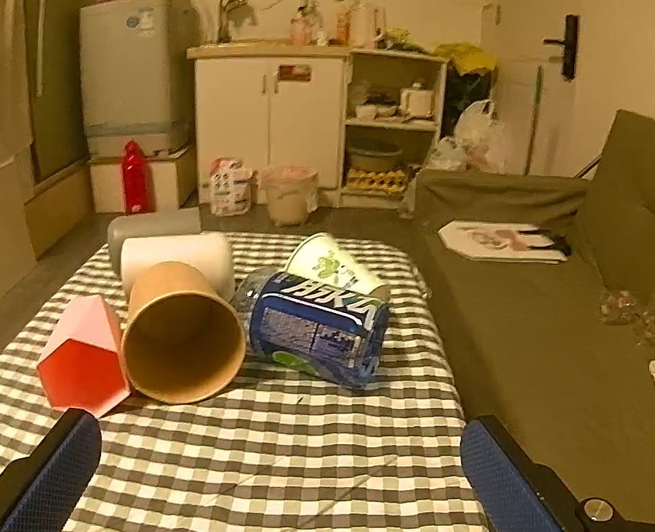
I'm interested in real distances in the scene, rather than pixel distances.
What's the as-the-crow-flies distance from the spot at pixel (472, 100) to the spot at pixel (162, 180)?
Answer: 1.59 m.
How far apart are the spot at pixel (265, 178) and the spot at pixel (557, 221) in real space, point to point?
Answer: 1.20 m.
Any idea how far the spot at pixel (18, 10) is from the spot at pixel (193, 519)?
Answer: 1.69 m.
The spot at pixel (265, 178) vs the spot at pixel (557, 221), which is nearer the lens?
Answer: The spot at pixel (557, 221).
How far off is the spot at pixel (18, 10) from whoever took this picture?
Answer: 1.04 m.
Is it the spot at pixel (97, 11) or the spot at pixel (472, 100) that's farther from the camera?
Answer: The spot at pixel (472, 100).
